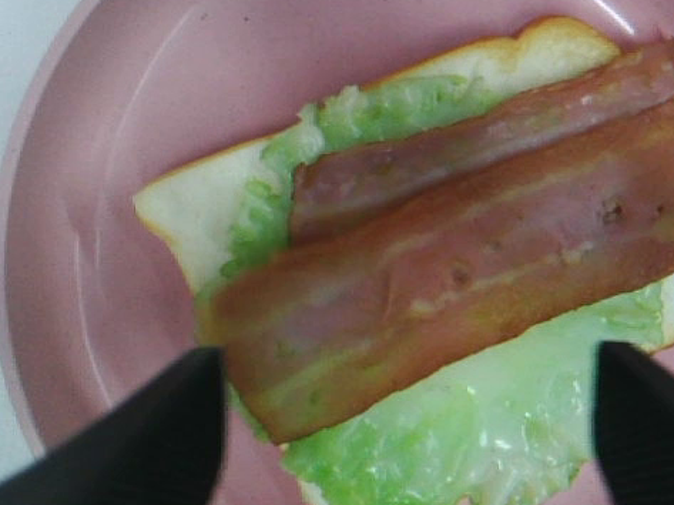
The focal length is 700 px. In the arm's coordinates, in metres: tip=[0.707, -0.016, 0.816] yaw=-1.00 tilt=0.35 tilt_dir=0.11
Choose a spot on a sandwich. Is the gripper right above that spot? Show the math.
Sandwich: at (412, 263)
Going straight down, the gripper lands at: (371, 332)
Offset right in the picture ≈ 0.009 m
Offset up in the picture ≈ 0.017 m
Picture right, in the arm's axes = (cos(yaw), sin(yaw)) = (cos(-1.00), sin(-1.00)) = (0.540, -0.841)
Picture up, in the arm's axes = (-sin(yaw), cos(yaw)) = (0.841, 0.540)
Move = offset right * picture right + offset up * picture up = 0.009 * (0.540, -0.841) + 0.017 * (0.841, 0.540) = (0.019, 0.002) m
Goal = tip + move = (0.707, -0.016) + (0.019, 0.002) = (0.726, -0.014) m
Distance to move = sqrt(0.019^2 + 0.002^2) = 0.019 m
Lined up (within 0.02 m)? 0.019 < 0.02, so yes
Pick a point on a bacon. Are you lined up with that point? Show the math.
Bacon: at (573, 223)
Going straight down, the gripper lands at: (371, 332)
Offset right in the picture ≈ 0.049 m
Offset up in the picture ≈ 0.027 m
Picture right, in the arm's axes = (cos(yaw), sin(yaw)) = (cos(-1.00), sin(-1.00)) = (0.540, -0.841)
Picture up, in the arm's axes = (-sin(yaw), cos(yaw)) = (0.841, 0.540)
Move = offset right * picture right + offset up * picture up = 0.049 * (0.540, -0.841) + 0.027 * (0.841, 0.540) = (0.049, -0.027) m
Goal = tip + move = (0.707, -0.016) + (0.049, -0.027) = (0.756, -0.043) m
Distance to move = sqrt(0.049^2 + (-0.027)^2) = 0.056 m
Lined up (within 0.02 m)? 0.056 >= 0.02, so no
